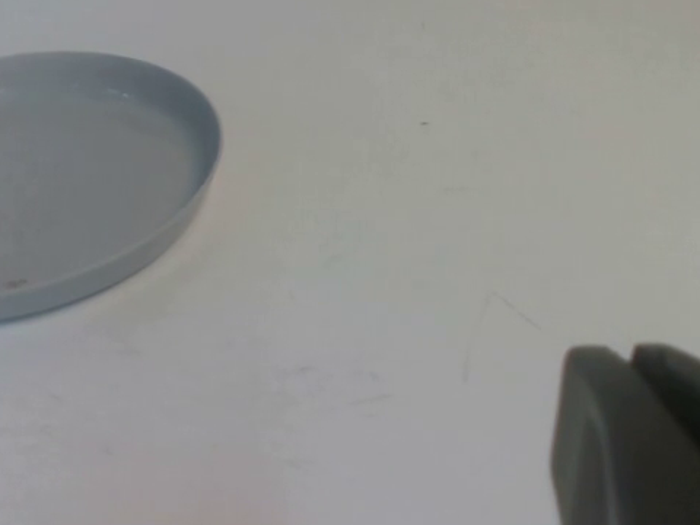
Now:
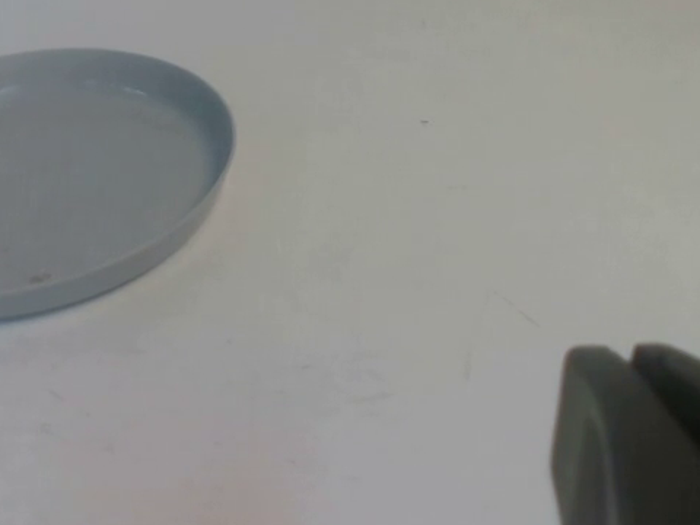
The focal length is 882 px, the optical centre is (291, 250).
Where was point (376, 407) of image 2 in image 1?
[359, 406]
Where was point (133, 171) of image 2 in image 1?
[121, 173]
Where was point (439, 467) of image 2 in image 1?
[420, 465]
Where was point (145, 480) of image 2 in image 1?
[130, 478]
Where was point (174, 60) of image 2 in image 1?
[162, 63]
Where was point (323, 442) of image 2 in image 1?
[306, 441]
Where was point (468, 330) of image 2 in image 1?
[450, 330]
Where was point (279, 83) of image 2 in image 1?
[266, 86]
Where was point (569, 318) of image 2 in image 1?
[549, 318]
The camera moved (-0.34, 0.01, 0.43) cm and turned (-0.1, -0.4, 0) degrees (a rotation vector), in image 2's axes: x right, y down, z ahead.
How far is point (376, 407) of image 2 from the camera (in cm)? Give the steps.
In image 1: (359, 406)
Lens distortion: small
Without the rotation = (359, 406) rotated by (0.1, 0.4, 0) degrees = (365, 405)
Parallax in x = 365 - 376 = -11 px
Pixels from centre = 365 - 291 = 74 px
Depth = (focal length * move right - pixels from centre * move ahead) / parallax = (882 * (-0.34) - 74 * 0.43) / (-11) = (-299.88 - 31.82) / (-11) = -331.7 / (-11) = 30.2 cm
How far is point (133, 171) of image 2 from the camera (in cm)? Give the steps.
In image 1: (121, 173)
Lens distortion: small
Without the rotation = (121, 173) rotated by (0.1, 0.4, 0) degrees = (127, 172)
Parallax in x = 127 - 133 = -6 px, too small to triangulate
Depth ≈ 40.1 cm
